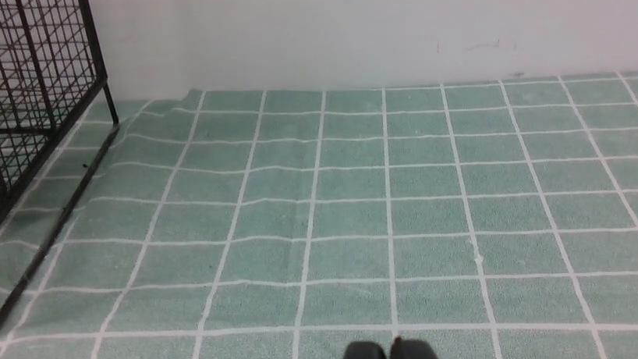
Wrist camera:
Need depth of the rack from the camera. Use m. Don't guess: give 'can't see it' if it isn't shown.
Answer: around 0.598 meters
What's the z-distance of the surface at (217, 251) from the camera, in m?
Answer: around 0.464 meters
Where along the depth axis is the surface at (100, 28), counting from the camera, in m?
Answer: around 0.614 meters
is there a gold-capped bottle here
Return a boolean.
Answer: false
